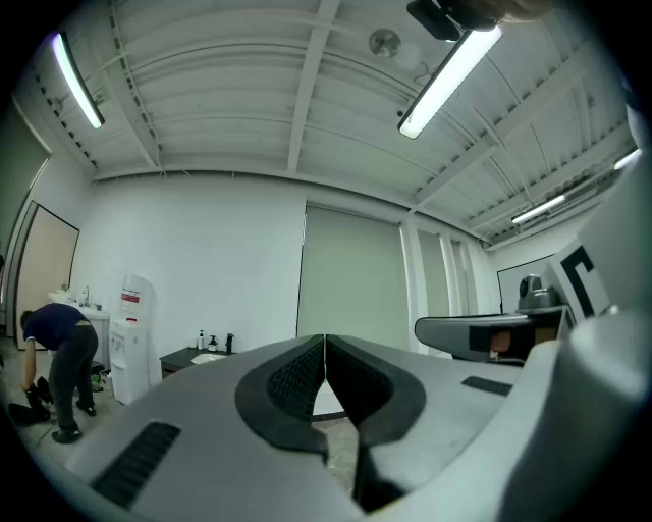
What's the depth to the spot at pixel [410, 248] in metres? 2.13 m
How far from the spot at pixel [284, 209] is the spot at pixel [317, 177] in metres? 0.56 m
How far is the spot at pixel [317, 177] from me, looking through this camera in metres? 1.74 m
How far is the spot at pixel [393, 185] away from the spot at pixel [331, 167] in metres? 0.94 m
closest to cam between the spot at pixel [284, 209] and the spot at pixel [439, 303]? the spot at pixel [284, 209]
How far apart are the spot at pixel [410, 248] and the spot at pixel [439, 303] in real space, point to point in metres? 1.07 m
